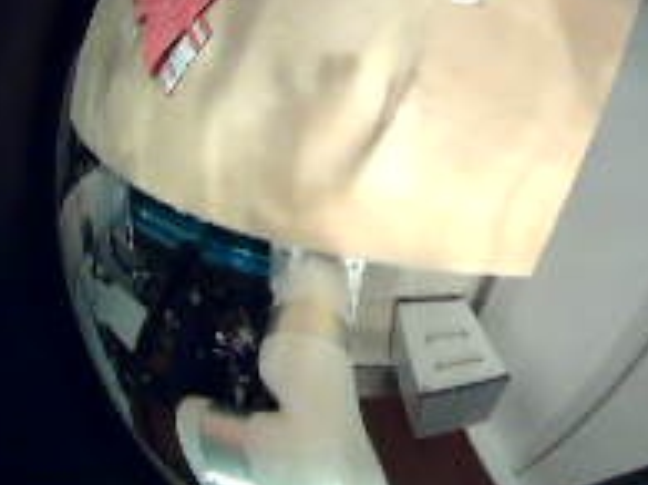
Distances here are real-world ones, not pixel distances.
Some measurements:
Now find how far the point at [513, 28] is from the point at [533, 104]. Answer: Approximately 10.6 cm.
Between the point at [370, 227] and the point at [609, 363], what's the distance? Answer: Approximately 85.2 cm.
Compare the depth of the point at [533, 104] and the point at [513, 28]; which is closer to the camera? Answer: The point at [513, 28].
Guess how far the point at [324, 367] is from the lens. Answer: Approximately 23.4 cm.
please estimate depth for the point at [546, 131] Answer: Approximately 21.3 cm.
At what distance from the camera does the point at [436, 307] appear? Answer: Approximately 122.2 cm.
